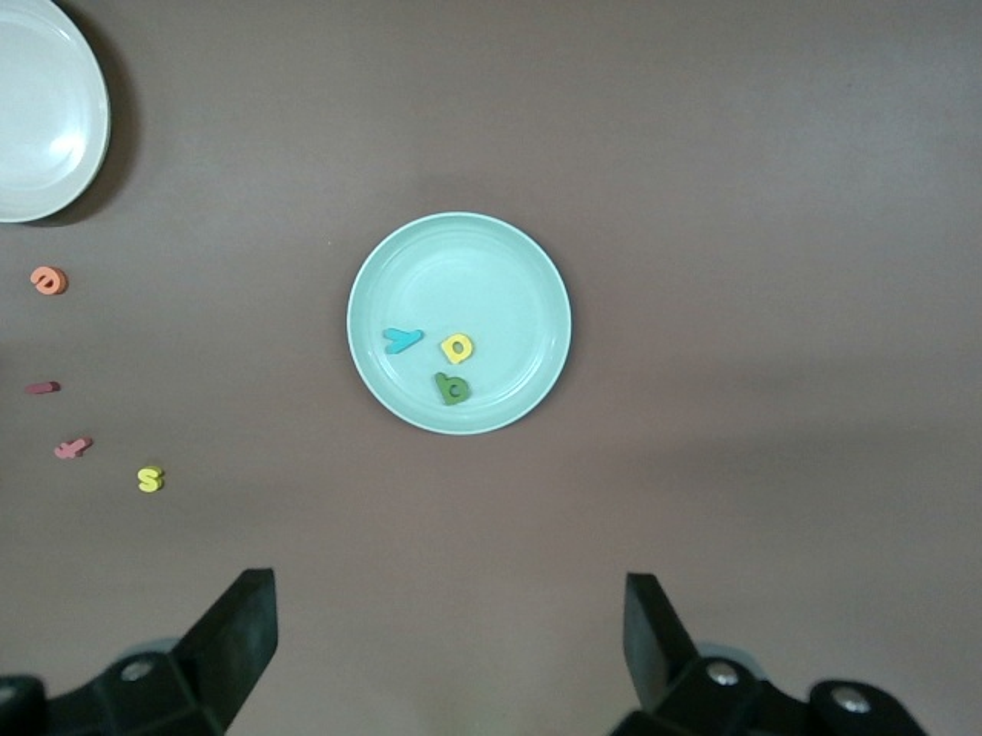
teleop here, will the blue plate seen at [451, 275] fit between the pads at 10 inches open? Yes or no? yes
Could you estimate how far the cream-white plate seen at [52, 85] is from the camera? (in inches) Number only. 20.3
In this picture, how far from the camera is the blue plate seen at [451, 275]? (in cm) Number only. 53.6
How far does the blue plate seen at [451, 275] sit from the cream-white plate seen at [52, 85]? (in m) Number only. 0.386
